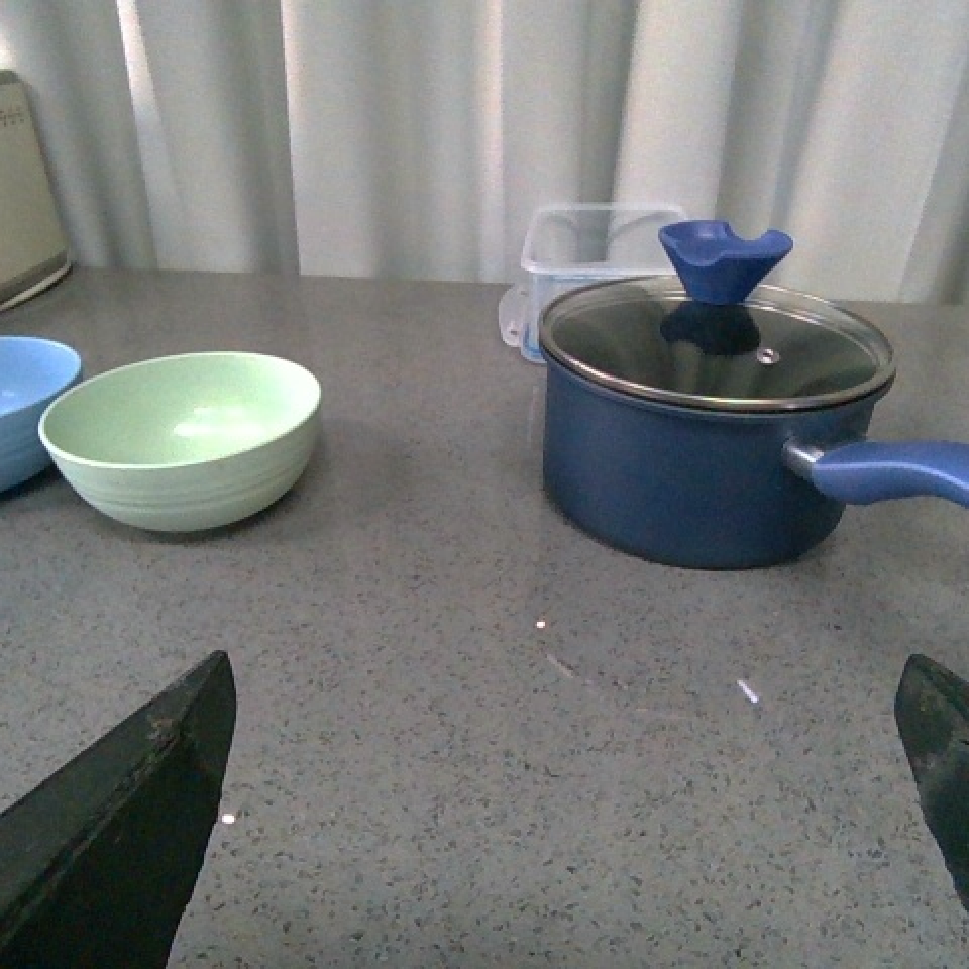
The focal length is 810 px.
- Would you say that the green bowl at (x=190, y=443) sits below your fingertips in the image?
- No.
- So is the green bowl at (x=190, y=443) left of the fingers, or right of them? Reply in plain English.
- To center on the green bowl at (x=190, y=443), the arm must translate left.
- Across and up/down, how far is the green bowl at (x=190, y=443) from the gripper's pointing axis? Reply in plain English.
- The sideways and vertical offset from the gripper's axis to the green bowl at (x=190, y=443) is 181 millimeters left and 139 millimeters down.
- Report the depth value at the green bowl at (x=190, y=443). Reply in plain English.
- The z-distance from the camera to the green bowl at (x=190, y=443) is 468 millimeters.
